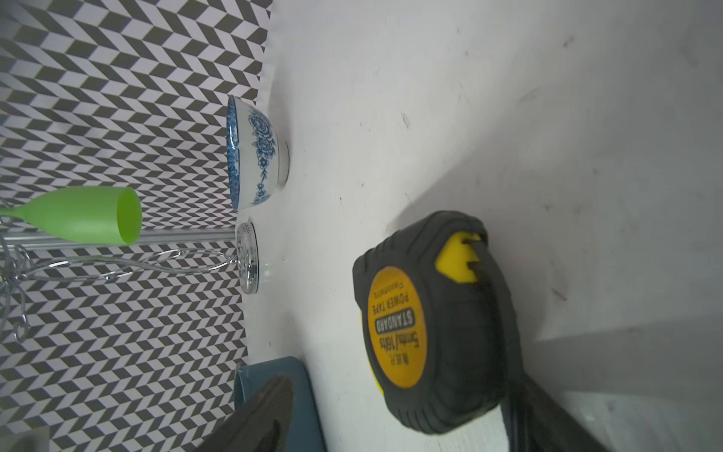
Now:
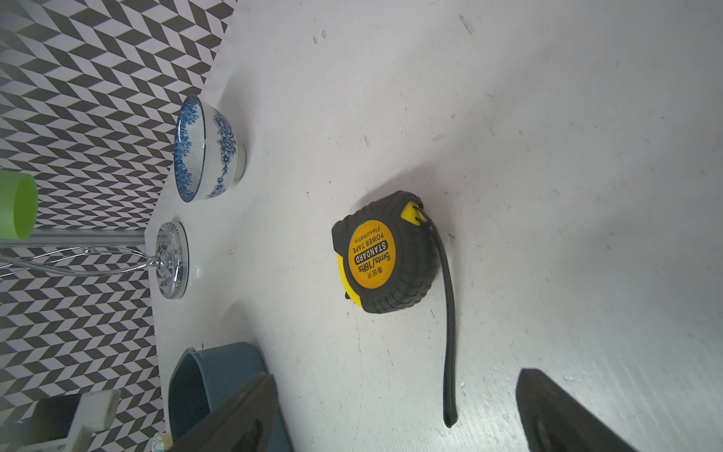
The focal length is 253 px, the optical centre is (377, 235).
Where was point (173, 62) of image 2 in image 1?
[231, 66]
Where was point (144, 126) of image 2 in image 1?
[218, 134]
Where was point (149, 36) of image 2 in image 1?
[207, 43]
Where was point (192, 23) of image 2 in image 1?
[240, 19]
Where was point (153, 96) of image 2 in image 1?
[220, 105]
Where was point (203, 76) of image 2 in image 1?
[258, 75]
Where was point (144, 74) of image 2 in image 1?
[210, 84]
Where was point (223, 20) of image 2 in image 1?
[267, 9]
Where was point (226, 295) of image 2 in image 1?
[281, 301]
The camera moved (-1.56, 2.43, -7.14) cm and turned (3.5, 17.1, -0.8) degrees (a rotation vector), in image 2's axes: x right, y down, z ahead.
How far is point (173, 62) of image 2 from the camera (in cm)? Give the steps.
Match in image 1: (231, 66)
Lens distortion: small, but non-square pixels can throw off triangulation
Depth ≈ 40.0 cm
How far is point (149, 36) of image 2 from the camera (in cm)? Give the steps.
Match in image 1: (207, 43)
Lens distortion: small, but non-square pixels can throw off triangulation
Depth ≈ 36.4 cm
